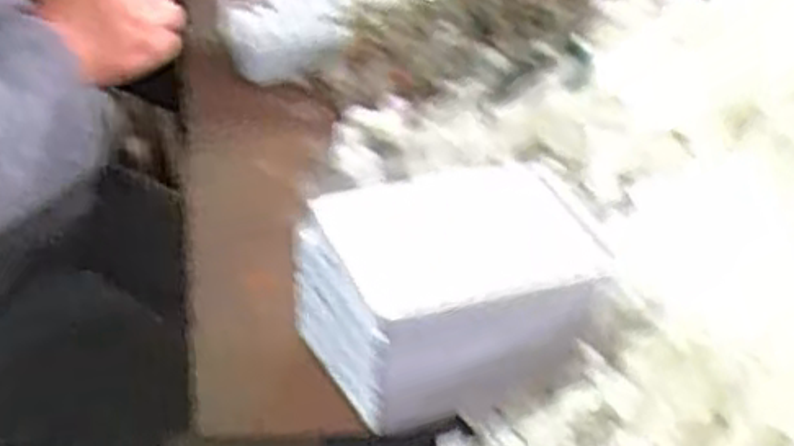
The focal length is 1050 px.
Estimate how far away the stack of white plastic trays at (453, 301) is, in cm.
53.0
